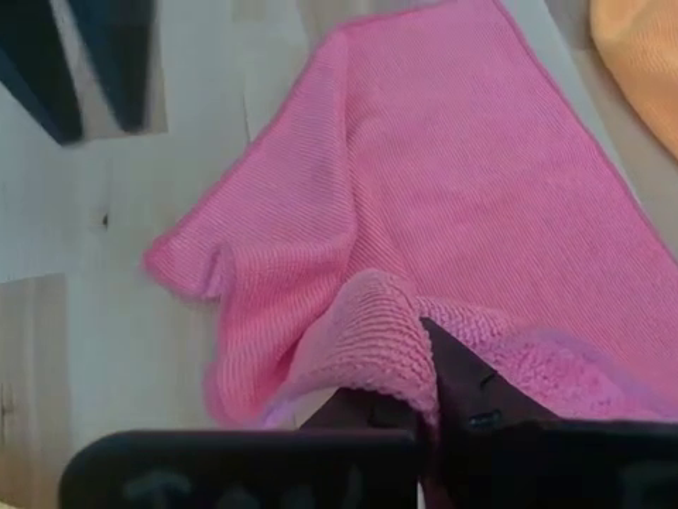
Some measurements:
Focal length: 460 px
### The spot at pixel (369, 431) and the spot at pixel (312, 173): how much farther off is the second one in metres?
About 0.208 meters.

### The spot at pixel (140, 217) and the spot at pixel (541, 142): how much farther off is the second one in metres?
About 0.037 meters.

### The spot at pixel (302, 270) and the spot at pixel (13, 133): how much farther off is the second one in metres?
About 0.033 meters.

